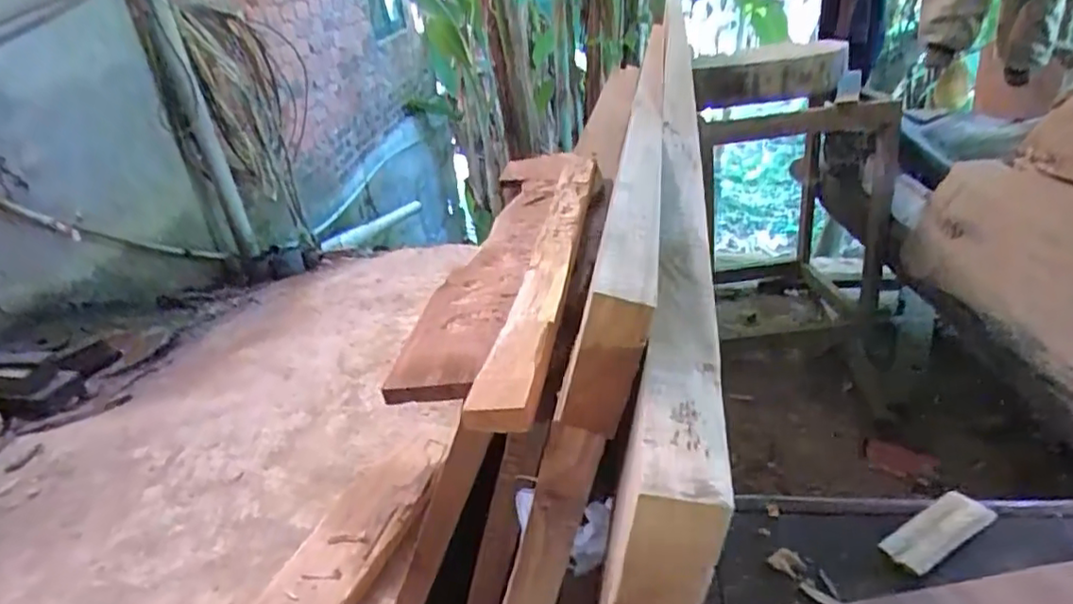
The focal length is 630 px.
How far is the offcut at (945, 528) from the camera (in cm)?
33.7
